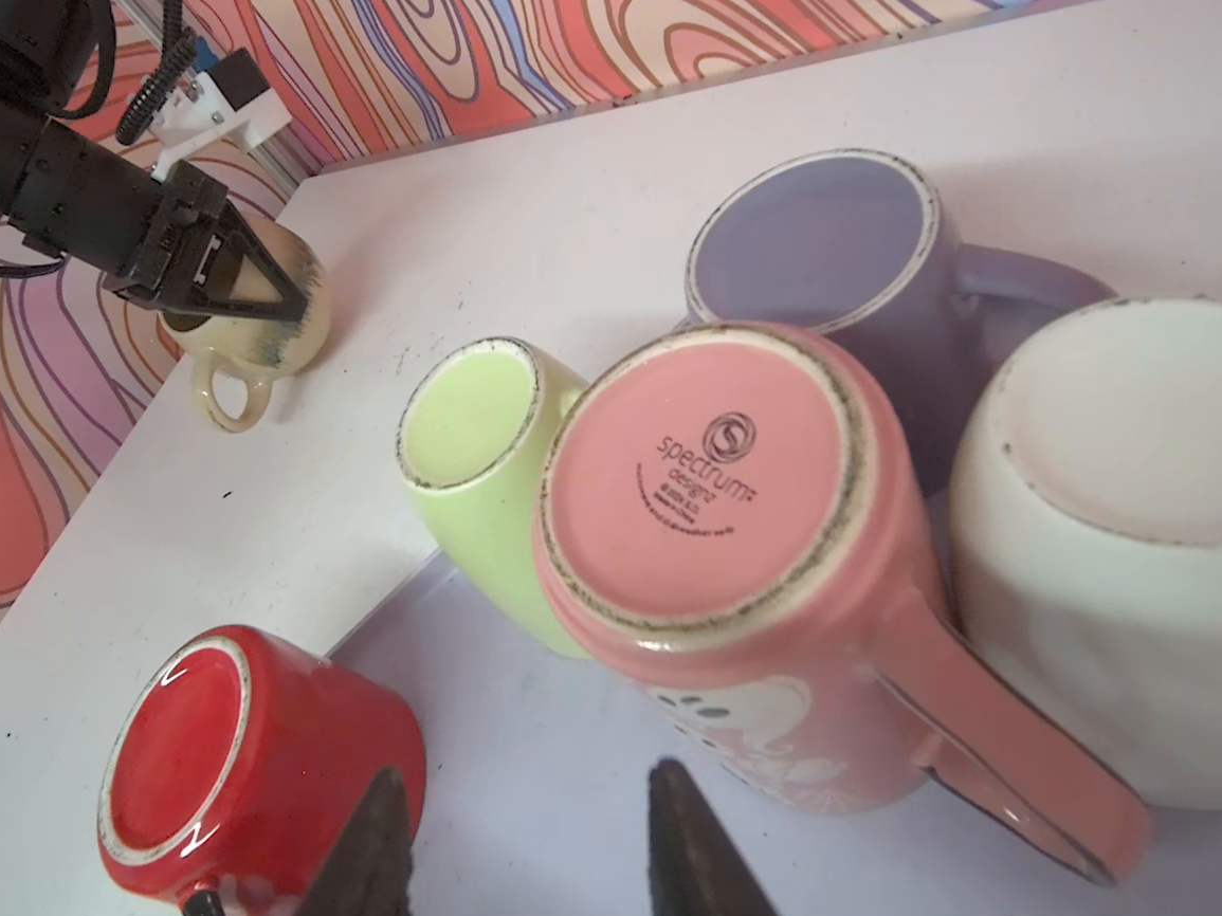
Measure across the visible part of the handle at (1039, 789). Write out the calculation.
Physical span ≈ 7.0 cm
Edge pixels: (875, 641), (1130, 872)
Span in the image = √((1130 - 875)² + (872 - 641)²) = 344 px
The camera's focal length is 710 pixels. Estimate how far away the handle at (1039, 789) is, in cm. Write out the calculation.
Distance from the camera = focal length × physical span / span in the image = 710 × 7.0 / 344 = 14.4 cm
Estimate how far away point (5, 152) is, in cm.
34.1
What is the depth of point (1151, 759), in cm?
15.1
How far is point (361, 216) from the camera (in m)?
0.617
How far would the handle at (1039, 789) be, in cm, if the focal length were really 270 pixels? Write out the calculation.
Distance from the camera = focal length × physical span / span in the image = 270 × 7.0 / 344 = 5.5 cm
